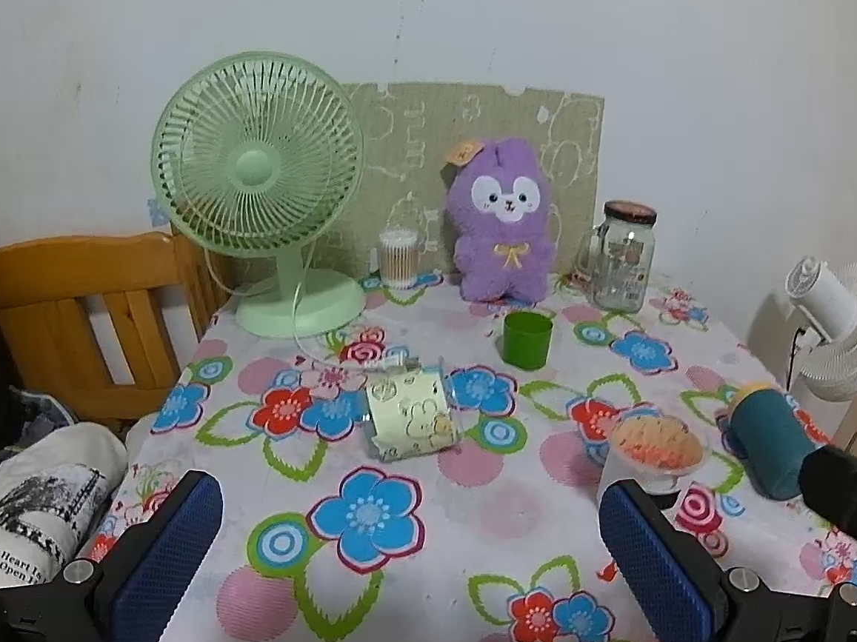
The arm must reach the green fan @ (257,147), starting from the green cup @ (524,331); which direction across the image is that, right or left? Left
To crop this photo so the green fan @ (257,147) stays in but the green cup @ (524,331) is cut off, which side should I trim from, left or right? Right
